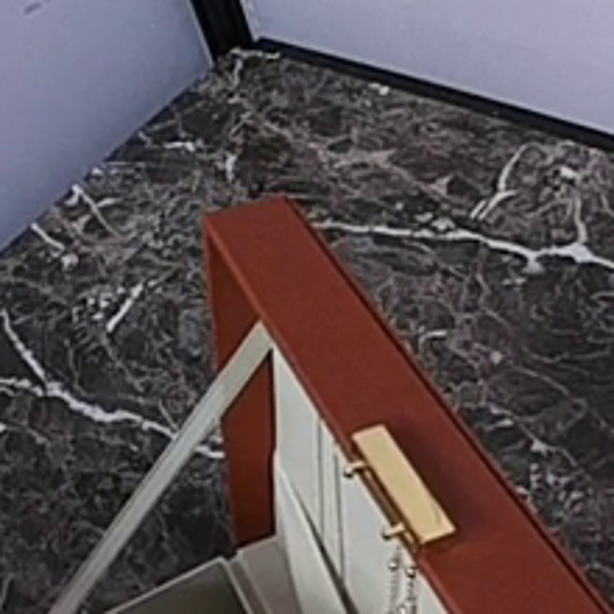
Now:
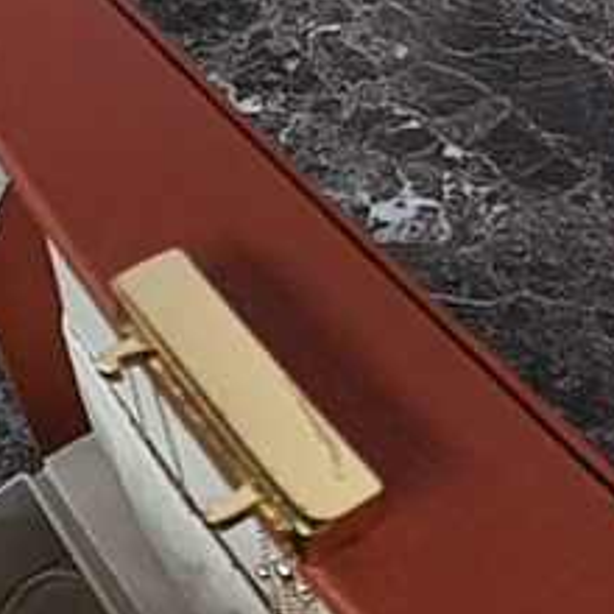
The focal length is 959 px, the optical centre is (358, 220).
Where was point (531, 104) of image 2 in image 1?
[603, 405]
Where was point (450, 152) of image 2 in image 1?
[537, 446]
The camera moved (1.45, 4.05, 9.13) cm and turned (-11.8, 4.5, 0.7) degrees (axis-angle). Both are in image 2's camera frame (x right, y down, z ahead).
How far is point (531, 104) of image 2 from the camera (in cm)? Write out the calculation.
Same point in image 1: (603, 405)
Lens distortion: too large to triangulate
Depth ≈ 38.4 cm
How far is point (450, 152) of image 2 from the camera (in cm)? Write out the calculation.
Same point in image 1: (537, 446)
Lens distortion: too large to triangulate
Depth ≈ 37.7 cm
